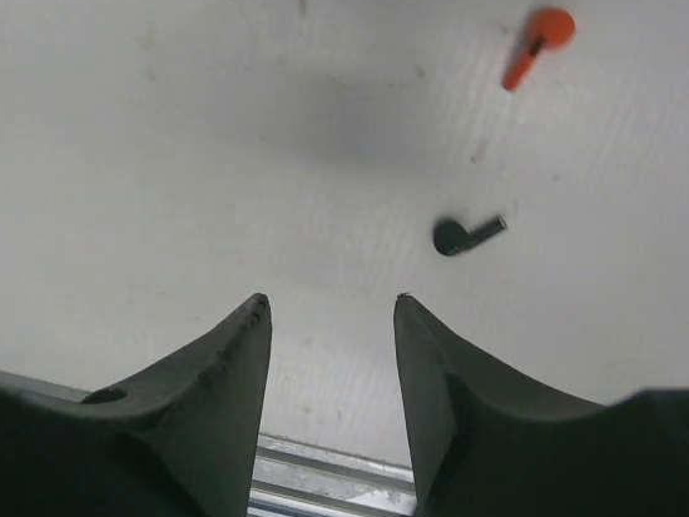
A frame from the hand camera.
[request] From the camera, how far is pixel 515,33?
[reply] Roughly 7.5 inches from the viewpoint.
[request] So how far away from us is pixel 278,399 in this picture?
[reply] I'd say 11.0 inches.
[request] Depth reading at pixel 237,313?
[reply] 5.0 inches or so.
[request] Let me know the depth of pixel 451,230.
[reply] It's about 8.8 inches away.
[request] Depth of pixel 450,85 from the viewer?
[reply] It's 7.9 inches away.
